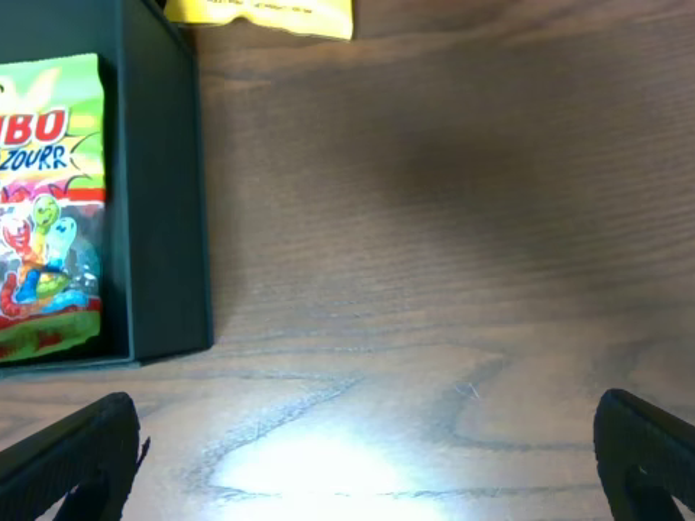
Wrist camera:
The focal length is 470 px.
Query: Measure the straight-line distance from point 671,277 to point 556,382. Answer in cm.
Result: 8.5 centimetres
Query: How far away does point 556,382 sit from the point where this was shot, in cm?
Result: 25.1 centimetres
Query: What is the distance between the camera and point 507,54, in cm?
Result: 27.3 centimetres
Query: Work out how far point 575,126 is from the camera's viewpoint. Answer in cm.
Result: 26.4 centimetres
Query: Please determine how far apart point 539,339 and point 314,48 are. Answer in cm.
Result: 21.5 centimetres
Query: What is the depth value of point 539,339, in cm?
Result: 25.4 centimetres
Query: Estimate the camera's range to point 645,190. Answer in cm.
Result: 25.7 centimetres
